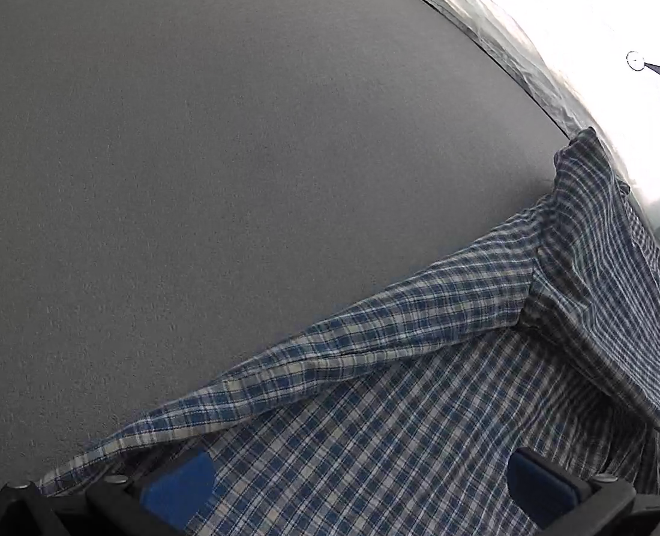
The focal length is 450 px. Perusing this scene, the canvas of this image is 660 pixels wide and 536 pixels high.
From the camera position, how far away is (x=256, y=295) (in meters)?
0.223

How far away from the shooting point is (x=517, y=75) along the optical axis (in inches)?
21.36

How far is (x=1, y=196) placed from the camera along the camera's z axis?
0.185 meters

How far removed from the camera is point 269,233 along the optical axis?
244 millimetres

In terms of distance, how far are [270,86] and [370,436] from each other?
241 millimetres

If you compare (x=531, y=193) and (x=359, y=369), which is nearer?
(x=359, y=369)

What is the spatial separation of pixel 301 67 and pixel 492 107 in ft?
0.761

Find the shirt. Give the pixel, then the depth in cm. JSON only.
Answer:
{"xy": [392, 420], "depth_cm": 22.1}

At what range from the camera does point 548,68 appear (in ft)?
1.772

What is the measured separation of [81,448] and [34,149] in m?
0.159

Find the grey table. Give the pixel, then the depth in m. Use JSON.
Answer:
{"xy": [151, 180], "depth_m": 0.228}

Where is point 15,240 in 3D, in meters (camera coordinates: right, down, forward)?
(-0.149, -0.020, 0.180)

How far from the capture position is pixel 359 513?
19.0 cm

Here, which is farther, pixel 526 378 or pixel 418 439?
pixel 526 378

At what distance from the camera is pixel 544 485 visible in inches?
3.98

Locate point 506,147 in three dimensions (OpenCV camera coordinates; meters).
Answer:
(0.172, -0.126, 0.425)

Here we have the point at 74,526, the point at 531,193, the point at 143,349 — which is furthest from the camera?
the point at 531,193

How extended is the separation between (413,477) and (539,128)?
0.454 m

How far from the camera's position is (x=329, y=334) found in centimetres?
21.6
